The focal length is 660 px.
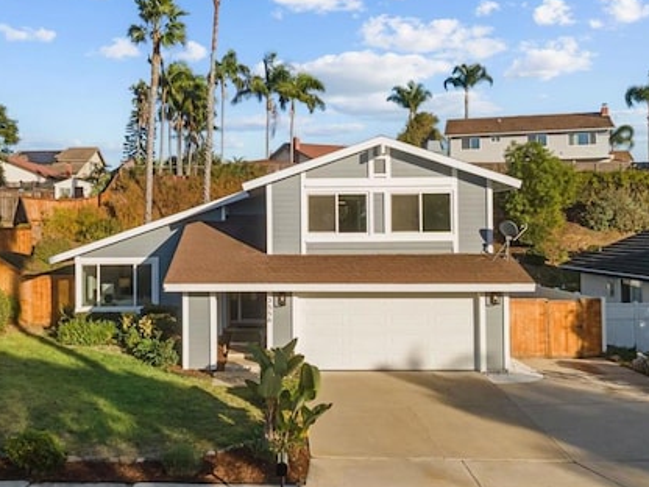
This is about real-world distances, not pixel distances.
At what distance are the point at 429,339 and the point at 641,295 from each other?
9093 millimetres

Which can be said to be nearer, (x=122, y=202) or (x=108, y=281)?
(x=108, y=281)

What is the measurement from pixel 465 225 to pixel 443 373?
4.07m

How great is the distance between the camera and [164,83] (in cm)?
4860

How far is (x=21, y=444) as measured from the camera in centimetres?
968

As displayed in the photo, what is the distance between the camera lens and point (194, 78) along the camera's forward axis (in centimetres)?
4915

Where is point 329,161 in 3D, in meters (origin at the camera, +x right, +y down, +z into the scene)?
(0.13, -2.25, 18.15)

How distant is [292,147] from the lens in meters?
58.4

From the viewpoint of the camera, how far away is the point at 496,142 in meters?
61.2

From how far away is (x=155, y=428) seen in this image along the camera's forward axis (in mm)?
11733

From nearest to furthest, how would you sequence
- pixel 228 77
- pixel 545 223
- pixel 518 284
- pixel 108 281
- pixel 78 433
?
pixel 78 433, pixel 518 284, pixel 108 281, pixel 545 223, pixel 228 77

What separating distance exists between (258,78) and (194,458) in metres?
42.6

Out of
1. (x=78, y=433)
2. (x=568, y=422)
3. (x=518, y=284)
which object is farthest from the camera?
(x=518, y=284)

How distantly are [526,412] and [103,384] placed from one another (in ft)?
29.8

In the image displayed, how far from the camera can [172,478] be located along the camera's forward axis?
9718mm

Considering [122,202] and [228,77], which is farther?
[228,77]

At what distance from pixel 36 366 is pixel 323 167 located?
903cm

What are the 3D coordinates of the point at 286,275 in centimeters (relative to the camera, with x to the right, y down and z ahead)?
(-99, 81, 1689)

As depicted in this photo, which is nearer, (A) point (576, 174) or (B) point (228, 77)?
(A) point (576, 174)

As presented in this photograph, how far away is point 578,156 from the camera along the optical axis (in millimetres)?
60743

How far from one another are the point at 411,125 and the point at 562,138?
43.6 ft

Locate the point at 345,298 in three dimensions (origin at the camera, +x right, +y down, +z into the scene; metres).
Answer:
(0.54, 1.48, 17.95)

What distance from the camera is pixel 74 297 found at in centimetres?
2235
